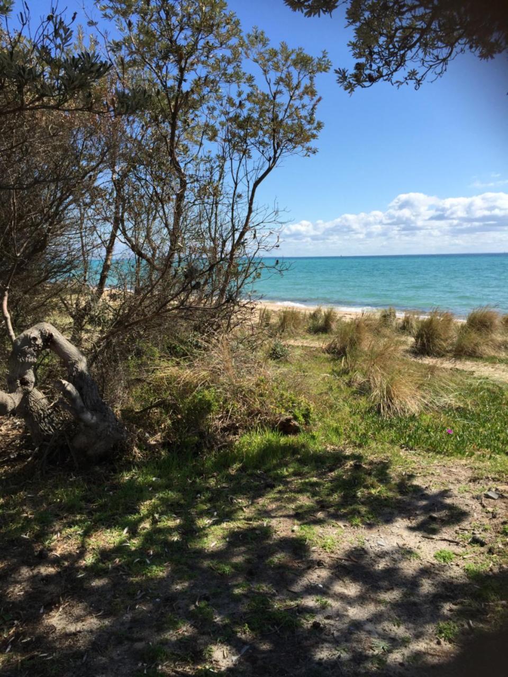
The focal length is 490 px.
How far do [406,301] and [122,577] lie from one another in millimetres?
26614

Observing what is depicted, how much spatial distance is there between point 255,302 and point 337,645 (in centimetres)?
515

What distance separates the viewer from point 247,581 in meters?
3.17

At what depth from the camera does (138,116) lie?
232 inches

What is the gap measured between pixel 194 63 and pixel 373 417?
5.22 m

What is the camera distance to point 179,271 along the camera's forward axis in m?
5.92

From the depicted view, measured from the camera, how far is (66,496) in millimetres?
4238

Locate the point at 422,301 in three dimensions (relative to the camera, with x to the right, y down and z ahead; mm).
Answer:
(9370, -2045, 27422)

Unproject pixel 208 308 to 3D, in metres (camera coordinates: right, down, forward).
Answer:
(-0.53, -0.36, 5.76)

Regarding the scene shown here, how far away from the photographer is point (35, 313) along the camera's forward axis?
5.93 meters

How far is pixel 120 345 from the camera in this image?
229 inches

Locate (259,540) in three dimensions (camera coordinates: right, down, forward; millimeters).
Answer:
(37, 1495, 3652)

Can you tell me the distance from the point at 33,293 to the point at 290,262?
139 inches

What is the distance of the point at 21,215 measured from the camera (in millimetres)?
5121

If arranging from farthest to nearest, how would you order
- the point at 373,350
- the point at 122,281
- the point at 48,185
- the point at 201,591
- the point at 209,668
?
the point at 373,350 → the point at 122,281 → the point at 48,185 → the point at 201,591 → the point at 209,668

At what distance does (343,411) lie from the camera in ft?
21.7

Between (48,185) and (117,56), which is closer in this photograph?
(48,185)

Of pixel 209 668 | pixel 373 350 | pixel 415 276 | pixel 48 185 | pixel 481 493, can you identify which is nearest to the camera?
pixel 209 668

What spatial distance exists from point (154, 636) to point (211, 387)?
3.18 meters

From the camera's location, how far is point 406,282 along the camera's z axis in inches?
1720

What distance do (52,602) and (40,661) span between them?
0.47 metres

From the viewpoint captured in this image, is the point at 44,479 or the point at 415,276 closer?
the point at 44,479

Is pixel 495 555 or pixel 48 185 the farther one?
pixel 48 185
